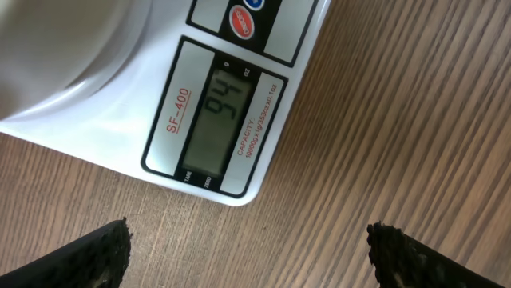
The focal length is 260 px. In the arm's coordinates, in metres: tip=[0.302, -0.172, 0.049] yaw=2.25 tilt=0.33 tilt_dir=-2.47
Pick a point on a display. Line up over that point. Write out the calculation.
Display: at (227, 92)
Going straight down, the gripper lands at: (254, 197)
Gap right in the picture ≈ -0.014 m
Gap up in the picture ≈ 0.055 m
Picture right, in the arm's axes = (cos(yaw), sin(yaw)) = (cos(2.25), sin(2.25)) = (-0.628, 0.778)
Picture up, in the arm's axes = (-sin(yaw), cos(yaw)) = (-0.778, -0.628)
Move = gap right × picture right + gap up × picture up = -0.014 × (-0.628, 0.778) + 0.055 × (-0.778, -0.628) = (-0.034, -0.045) m
Target = tip + move = (0.302, -0.172) + (-0.034, -0.045) = (0.268, -0.217) m
Length of the move = √((-0.034)² + (-0.045)²) = 0.056 m
Lined up before the move (within 0.02 m)? 0.056 ≥ 0.02, so no
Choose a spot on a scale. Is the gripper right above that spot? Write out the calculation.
Scale: at (190, 78)
Going straight down, the gripper lands at: (254, 197)
Gap right in the picture ≈ -0.031 m
Gap up in the picture ≈ 0.061 m
Picture right, in the arm's axes = (cos(yaw), sin(yaw)) = (cos(2.25), sin(2.25)) = (-0.628, 0.778)
Picture up, in the arm's axes = (-sin(yaw), cos(yaw)) = (-0.778, -0.628)
Move = gap right × picture right + gap up × picture up = -0.031 × (-0.628, 0.778) + 0.061 × (-0.778, -0.628) = (-0.028, -0.062) m
Target = tip + move = (0.302, -0.172) + (-0.028, -0.062) = (0.274, -0.234) m
Length of the move = √((-0.028)² + (-0.062)²) = 0.068 m
Lined up (within 0.02 m)? 0.068 ≥ 0.02, so no
